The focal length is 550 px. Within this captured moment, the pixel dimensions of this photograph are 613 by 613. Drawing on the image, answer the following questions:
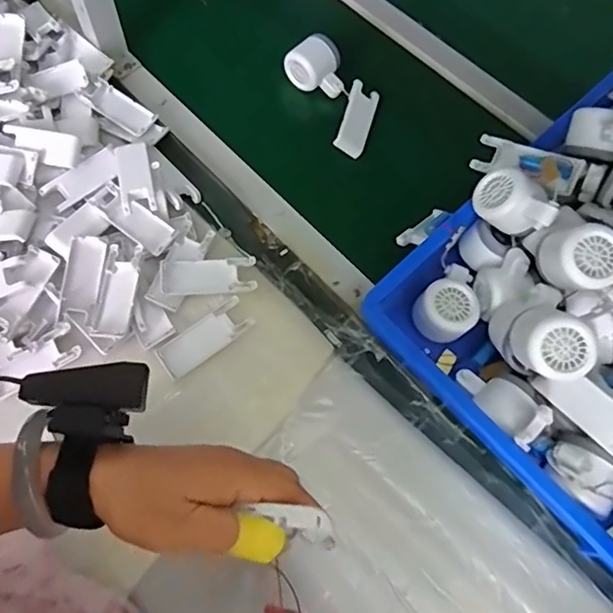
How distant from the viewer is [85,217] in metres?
0.596

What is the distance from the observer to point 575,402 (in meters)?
0.544

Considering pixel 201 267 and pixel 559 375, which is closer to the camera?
pixel 559 375

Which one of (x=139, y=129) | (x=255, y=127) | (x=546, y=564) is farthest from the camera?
(x=255, y=127)

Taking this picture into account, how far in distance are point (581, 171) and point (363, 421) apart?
337 mm

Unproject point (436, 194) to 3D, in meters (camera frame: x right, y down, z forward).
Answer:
(0.181, -0.160, 0.788)

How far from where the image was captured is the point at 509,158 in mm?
607

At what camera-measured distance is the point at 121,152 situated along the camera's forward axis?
0.627m

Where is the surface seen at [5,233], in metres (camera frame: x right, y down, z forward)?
(-0.323, -0.078, 0.561)

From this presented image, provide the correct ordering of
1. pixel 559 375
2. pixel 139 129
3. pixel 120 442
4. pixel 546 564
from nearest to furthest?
1. pixel 120 442
2. pixel 559 375
3. pixel 546 564
4. pixel 139 129

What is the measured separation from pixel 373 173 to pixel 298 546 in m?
0.493

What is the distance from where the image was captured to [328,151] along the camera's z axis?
78.9 cm

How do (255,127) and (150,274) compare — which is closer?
(150,274)

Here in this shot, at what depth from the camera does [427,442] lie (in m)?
0.589

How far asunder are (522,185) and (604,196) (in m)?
0.102

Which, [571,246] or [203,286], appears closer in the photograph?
[571,246]

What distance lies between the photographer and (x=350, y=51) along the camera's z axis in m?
0.738

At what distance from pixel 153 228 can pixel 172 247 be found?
1.24 inches

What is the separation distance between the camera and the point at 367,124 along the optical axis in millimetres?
697

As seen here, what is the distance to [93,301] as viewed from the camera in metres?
0.582

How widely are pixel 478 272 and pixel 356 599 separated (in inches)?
13.58

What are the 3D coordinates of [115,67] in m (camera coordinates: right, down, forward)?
(-0.253, -0.317, 0.684)

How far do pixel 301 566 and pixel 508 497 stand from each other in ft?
0.687
